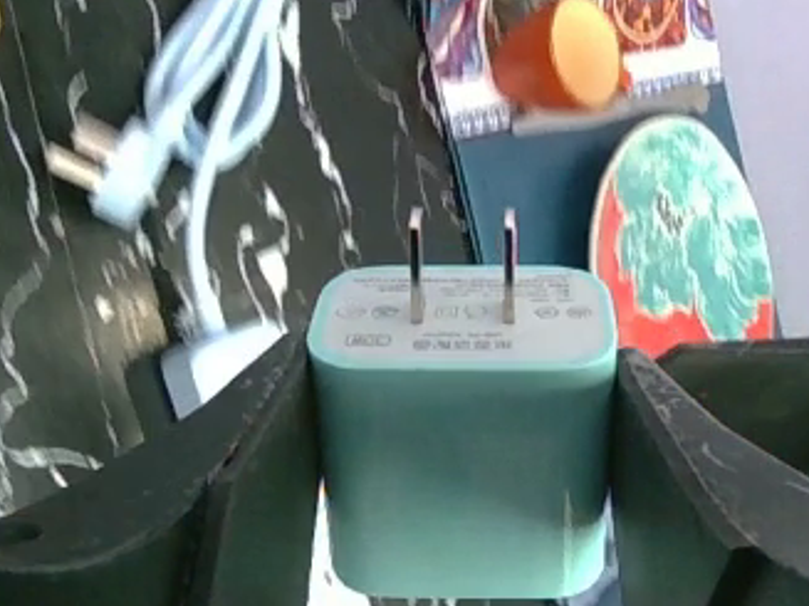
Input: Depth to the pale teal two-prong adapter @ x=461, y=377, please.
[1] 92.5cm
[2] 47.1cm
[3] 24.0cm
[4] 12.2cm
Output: [4] 12.2cm
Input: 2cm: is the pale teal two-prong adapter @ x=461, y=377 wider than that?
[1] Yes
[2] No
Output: [1] Yes
